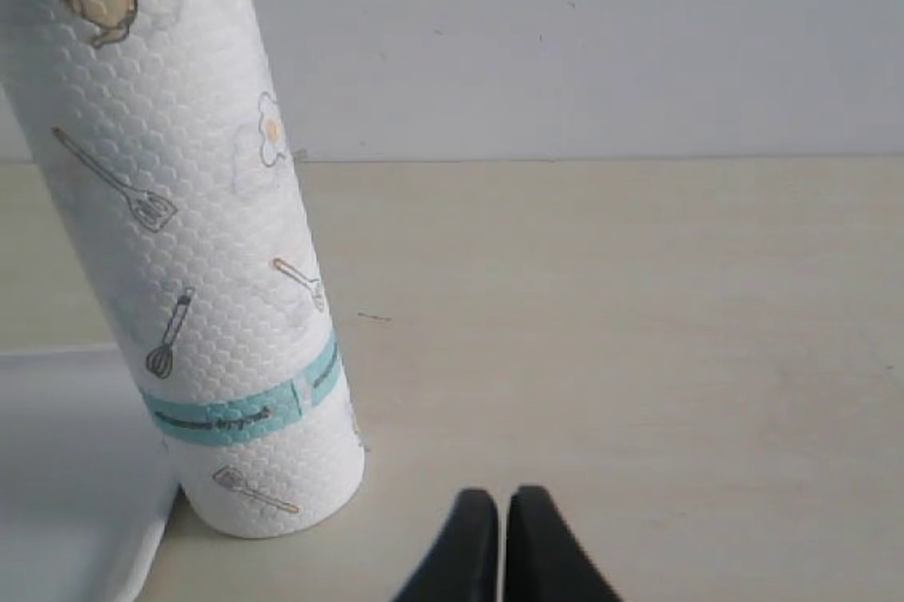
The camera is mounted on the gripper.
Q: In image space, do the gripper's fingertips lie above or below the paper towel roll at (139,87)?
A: Below
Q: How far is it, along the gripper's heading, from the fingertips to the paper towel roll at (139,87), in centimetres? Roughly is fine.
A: 14 cm
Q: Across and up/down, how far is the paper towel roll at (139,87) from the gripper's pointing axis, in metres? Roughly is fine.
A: Left by 0.10 m, then up by 0.06 m
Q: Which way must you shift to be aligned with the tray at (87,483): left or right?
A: Left
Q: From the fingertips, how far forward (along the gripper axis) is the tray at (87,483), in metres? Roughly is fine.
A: 0.23 m
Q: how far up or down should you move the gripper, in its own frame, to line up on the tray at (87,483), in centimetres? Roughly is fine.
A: Down by 12 cm
